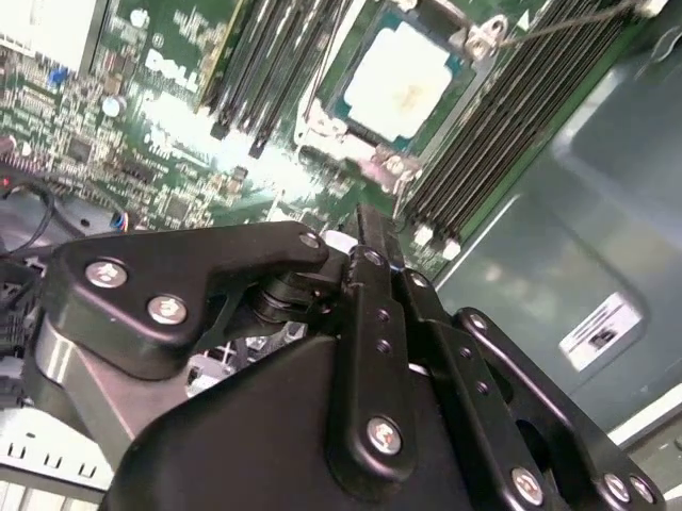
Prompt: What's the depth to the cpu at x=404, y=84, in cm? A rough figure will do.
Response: Depth: 21 centimeters.

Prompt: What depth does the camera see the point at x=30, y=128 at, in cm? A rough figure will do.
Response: It's 22 centimeters away.

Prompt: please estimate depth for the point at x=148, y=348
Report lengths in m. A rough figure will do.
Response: It's roughly 0.06 meters from the lens.

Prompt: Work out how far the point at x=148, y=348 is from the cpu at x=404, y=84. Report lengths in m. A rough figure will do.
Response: About 0.19 meters apart.

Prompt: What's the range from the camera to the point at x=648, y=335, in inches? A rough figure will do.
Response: The depth is 6 inches.

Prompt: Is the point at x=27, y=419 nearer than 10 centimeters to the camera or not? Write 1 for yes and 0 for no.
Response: 0

